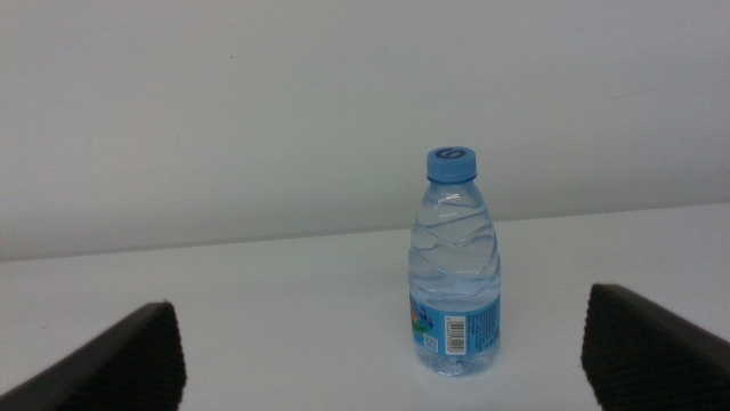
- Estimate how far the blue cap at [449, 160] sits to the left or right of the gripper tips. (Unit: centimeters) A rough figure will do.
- right by 5 centimeters
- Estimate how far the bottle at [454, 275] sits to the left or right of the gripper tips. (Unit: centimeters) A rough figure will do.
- right by 5 centimeters
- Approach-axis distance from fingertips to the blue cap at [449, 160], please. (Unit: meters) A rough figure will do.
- 0.20 meters
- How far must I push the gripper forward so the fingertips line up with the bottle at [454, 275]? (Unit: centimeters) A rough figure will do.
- 20 centimeters
